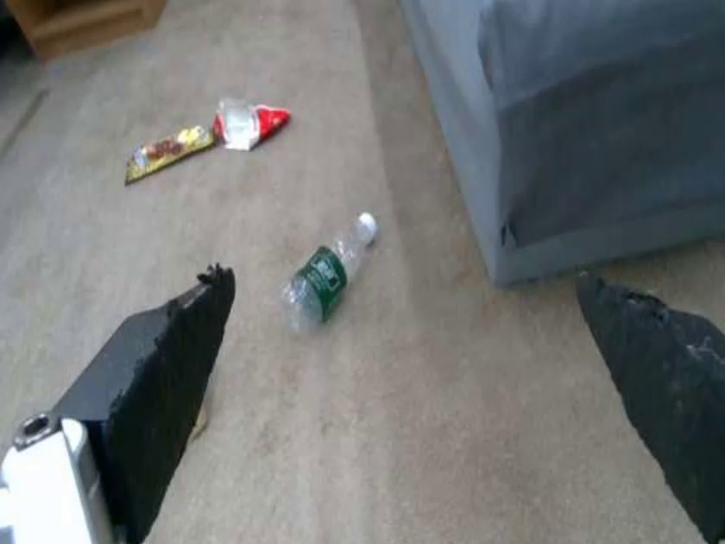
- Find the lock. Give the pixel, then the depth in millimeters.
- No lock in view, so I can't say.
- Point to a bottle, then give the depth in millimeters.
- column 325, row 275, 578 millimeters
